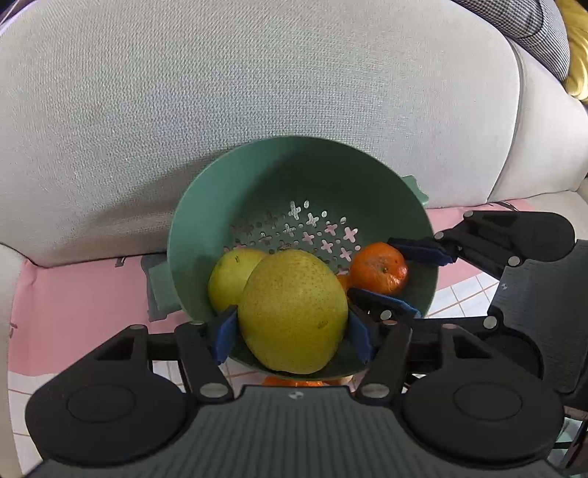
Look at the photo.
Query: If the big yellow-green pear @ (293, 306) and the backrest @ (119, 98) traded places, would the backrest @ (119, 98) then be on the left or right of the big yellow-green pear @ (293, 306) in the photo? Return JSON.
Result: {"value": "right"}
Query: To tow the backrest @ (119, 98) further from the centre of the photo, which side of it should the rope be tied to, right or left? Return JSON.
Result: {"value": "left"}
Query: Switching sharp focus from the big yellow-green pear @ (293, 306) to the green colander @ (323, 198), should the focus distance move farther or nearer? Return JSON.
Result: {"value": "farther"}
Query: Sweeping a ruler's edge bottom-to-top across the picture, which object does it meet first, the big yellow-green pear @ (293, 306) or the backrest @ (119, 98)? Return JSON.
Result: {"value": "the big yellow-green pear"}
